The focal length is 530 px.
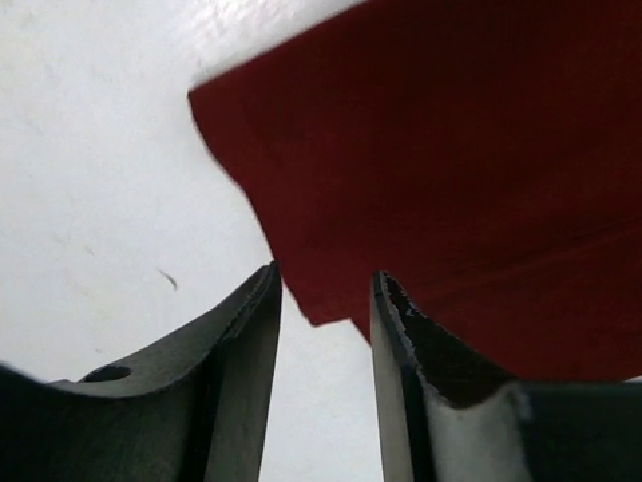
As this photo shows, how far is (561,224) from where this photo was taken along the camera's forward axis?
0.704ft

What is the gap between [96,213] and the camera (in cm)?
24.4

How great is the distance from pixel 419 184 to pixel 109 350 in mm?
193

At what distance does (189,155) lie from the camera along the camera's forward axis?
22.2 cm

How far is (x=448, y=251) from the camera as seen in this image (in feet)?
0.748

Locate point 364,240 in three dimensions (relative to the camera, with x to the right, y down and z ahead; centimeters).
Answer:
(1.9, 0.0, 22.9)

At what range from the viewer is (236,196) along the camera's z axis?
23.0 centimetres

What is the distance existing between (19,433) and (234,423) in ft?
0.170

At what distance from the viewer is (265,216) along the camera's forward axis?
0.229m

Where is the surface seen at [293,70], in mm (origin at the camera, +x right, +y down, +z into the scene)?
(-10, -63, 191)

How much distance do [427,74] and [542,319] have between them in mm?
129

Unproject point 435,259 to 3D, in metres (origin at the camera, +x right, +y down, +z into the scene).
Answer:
(0.051, 0.008, 0.231)

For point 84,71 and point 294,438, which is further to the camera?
point 294,438

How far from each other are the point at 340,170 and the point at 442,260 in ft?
0.203

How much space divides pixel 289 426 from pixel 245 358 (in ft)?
0.763

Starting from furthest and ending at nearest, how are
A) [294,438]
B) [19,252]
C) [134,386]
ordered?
[294,438] > [19,252] > [134,386]

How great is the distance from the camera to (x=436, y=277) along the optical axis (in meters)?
0.236

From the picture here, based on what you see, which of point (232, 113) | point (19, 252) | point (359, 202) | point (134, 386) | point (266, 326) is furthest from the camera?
point (19, 252)

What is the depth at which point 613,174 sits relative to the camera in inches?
7.87

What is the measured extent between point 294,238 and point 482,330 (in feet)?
0.329

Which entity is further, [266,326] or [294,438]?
[294,438]

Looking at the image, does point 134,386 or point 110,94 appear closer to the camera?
point 134,386

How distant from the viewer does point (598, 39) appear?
173mm
